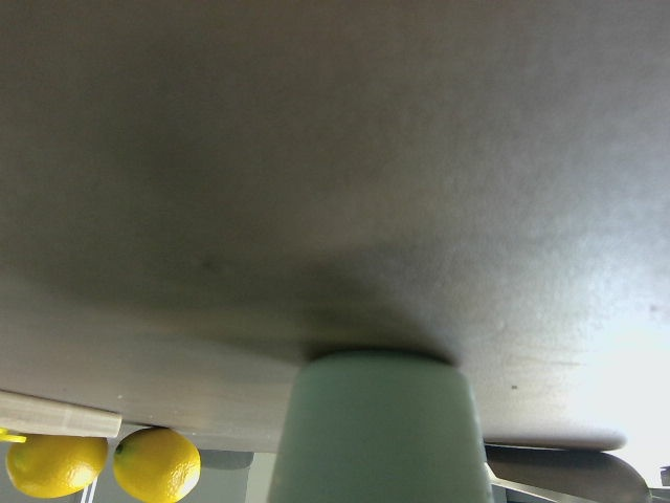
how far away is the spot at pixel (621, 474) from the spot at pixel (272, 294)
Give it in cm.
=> 39.3
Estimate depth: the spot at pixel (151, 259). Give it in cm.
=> 8.8
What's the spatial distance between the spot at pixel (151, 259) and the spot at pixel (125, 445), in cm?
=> 41.4
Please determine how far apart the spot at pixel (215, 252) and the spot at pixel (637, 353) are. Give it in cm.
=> 11.1
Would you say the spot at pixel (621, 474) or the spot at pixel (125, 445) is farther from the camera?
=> spot at pixel (125, 445)
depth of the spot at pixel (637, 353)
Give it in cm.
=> 12.6
